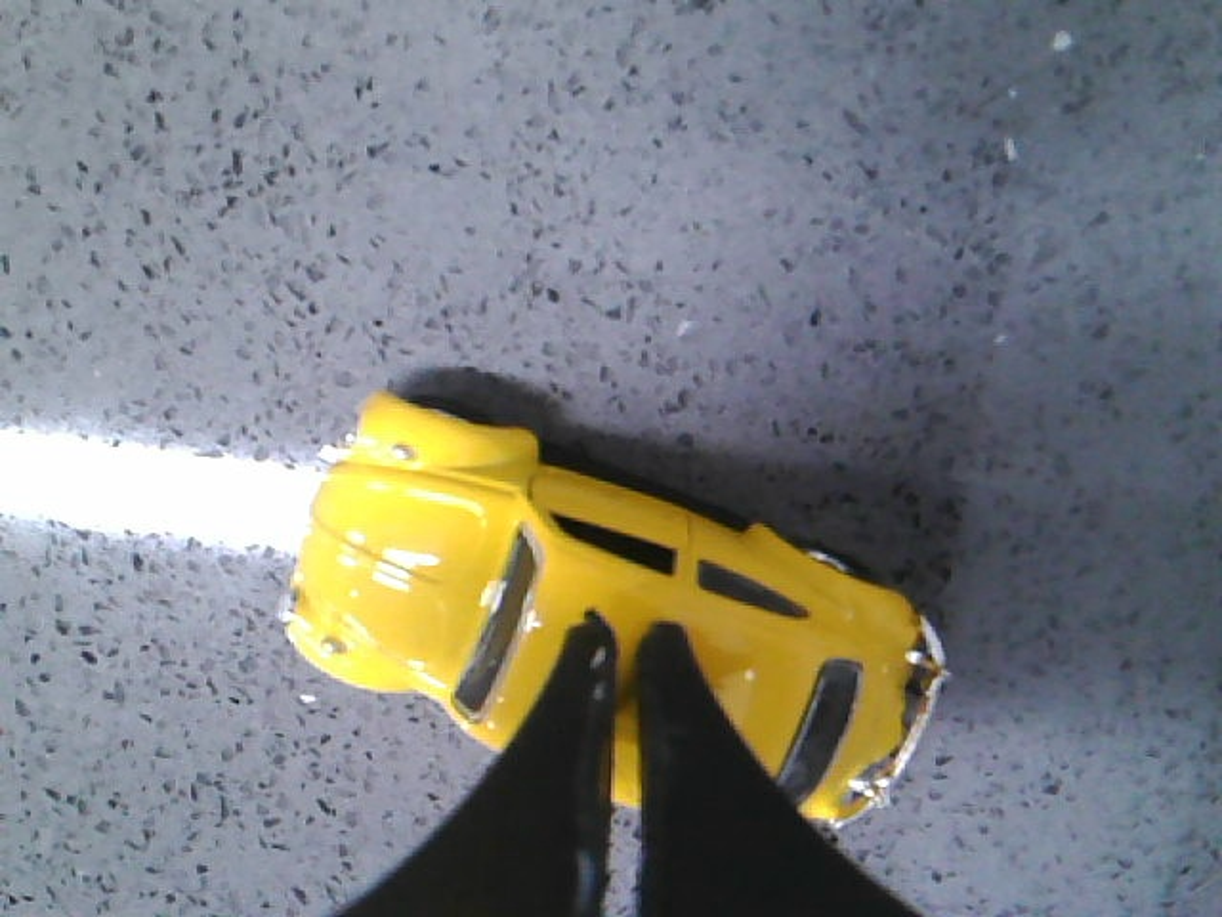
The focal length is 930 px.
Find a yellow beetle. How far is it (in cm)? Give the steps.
Location: (455, 553)
Endpoints: (311, 512), (911, 751)
Apparent size = sqrt((911 - 311)**2 + (751 - 512)**2) = 646 px
Physical size ~ 10.4 cm
Distance from the camera = focal length * physical size / apparent size = 930 * 10.4 / 646 = 15.0 cm
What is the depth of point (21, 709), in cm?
17.5
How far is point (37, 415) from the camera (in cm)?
16.7
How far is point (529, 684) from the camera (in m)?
0.133
